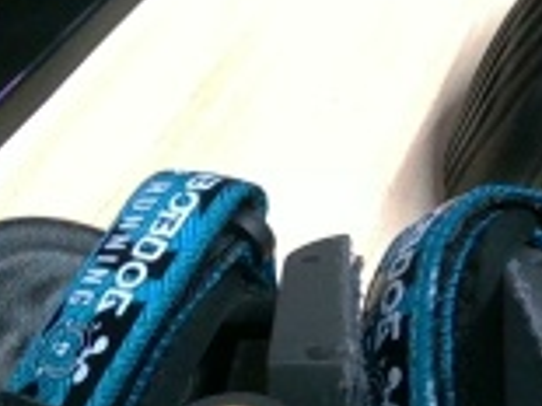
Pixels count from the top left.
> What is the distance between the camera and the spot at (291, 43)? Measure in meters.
Roughly 0.264 m
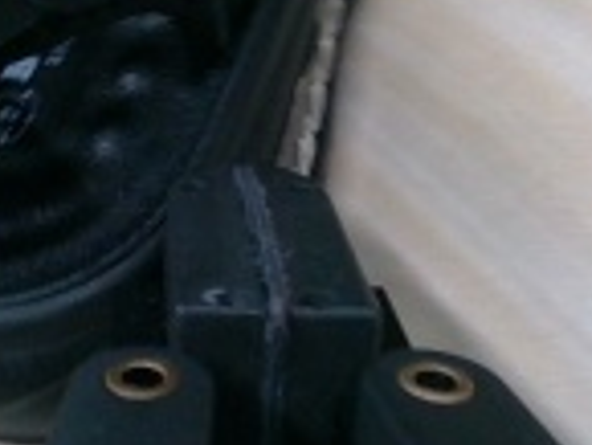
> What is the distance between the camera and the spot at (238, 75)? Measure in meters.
Roughly 0.117 m
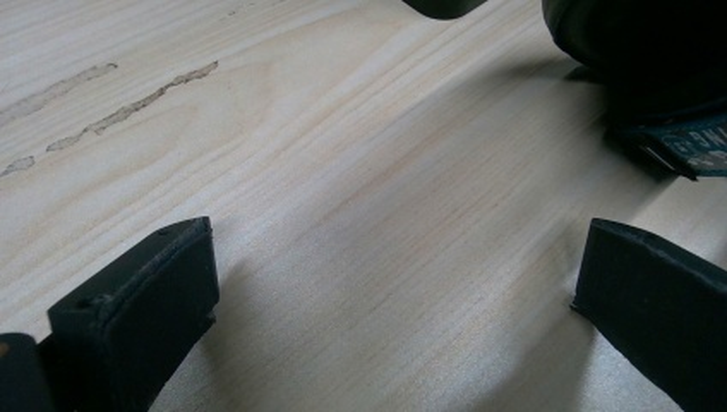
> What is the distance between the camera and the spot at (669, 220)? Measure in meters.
Roughly 0.114 m
